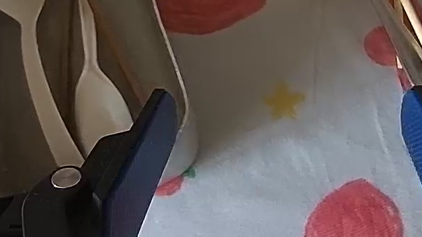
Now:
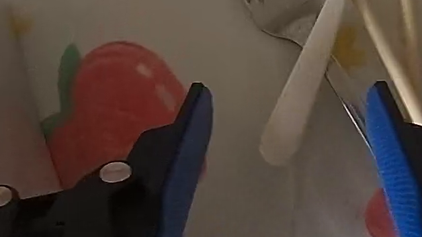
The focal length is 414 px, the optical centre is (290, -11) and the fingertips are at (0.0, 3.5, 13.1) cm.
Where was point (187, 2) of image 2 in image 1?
out of view
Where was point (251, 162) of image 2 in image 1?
out of view
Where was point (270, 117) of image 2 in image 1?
out of view
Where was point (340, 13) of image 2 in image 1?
out of view
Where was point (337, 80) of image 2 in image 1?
out of view
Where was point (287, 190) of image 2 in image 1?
[316, 18]
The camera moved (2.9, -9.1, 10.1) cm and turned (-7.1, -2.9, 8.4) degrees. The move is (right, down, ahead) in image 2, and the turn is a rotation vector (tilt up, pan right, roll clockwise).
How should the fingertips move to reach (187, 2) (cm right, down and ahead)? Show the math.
Same point in image 1: out of view, so can't triangulate
Estimated depth ≈ 17.6 cm
Right of the camera = (x - centre x) · depth / focal length = (187 - 290) · 17.6 / 414 = -4.4 cm
Down from the camera = (y - centre y) · depth / focal length = (2 - (-11)) · 17.6 / 414 = 0.6 cm
Offset = (right, down, depth) - fingertips = (-4.4, 0.6, 17.6) - (0.0, 3.5, 13.1) = (-4.4, -2.9, 4.5) cm
Would the fingertips close on that exact spot? no
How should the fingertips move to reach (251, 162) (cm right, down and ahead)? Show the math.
Same point in image 1: out of view, so can't triangulate
Estimated depth ≈ 14.6 cm
Right of the camera ≈ -1.5 cm
Down from the camera ≈ 6.5 cm
Offset = (right, down, depth) - fingertips = (-1.5, 6.5, 14.6) - (0.0, 3.5, 13.1) = (-1.5, 3.0, 1.5) cm
Would the fingertips close on that exact spot? no
